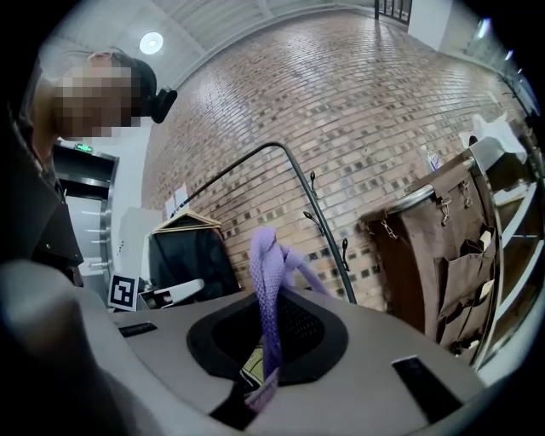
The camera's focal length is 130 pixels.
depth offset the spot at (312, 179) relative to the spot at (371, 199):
-3.3 inches
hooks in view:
Y
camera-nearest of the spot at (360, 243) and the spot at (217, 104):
the spot at (360, 243)
